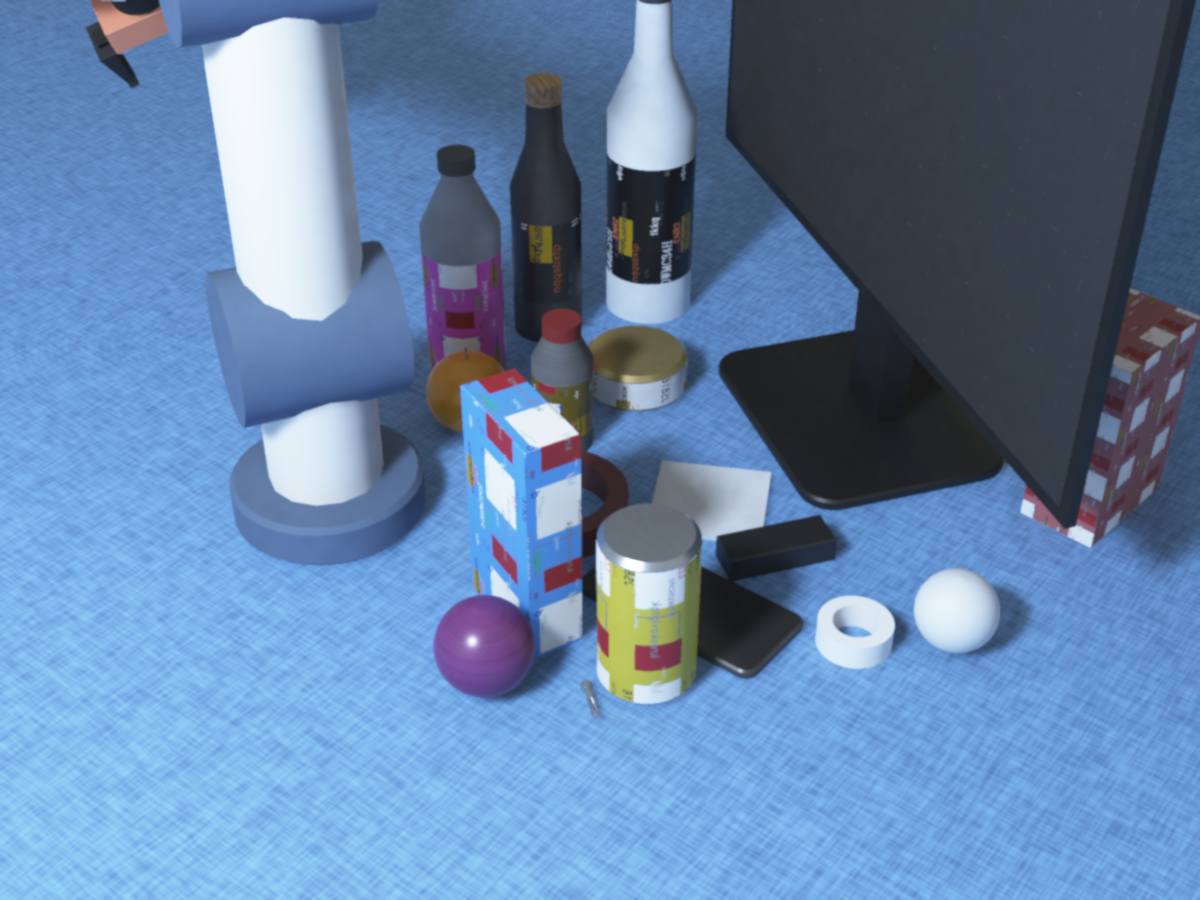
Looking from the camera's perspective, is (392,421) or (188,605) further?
(392,421)

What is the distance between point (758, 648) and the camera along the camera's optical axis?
108.2cm

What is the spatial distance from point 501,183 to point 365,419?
22.13 inches

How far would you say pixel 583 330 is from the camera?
1419mm

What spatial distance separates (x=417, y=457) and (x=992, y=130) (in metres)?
0.480

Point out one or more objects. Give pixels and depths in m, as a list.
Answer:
- bottle [566,371]: 1.220 m
- can [638,368]: 1.307 m

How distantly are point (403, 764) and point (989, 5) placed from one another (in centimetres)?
59.5

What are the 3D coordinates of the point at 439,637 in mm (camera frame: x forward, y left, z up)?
(1031, 103, -120)

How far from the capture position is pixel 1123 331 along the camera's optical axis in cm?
112.9

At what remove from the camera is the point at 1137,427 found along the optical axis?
1.142 meters

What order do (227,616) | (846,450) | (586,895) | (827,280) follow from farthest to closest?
1. (827,280)
2. (846,450)
3. (227,616)
4. (586,895)

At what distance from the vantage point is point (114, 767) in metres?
1.007

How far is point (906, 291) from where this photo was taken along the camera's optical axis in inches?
46.03

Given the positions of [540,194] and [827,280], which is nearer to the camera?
[540,194]

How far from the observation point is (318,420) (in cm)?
112.0

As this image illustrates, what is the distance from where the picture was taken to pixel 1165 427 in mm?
1188

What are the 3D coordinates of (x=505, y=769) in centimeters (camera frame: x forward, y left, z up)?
(100.6, 5.9, -20.0)

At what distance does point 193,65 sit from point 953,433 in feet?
3.493
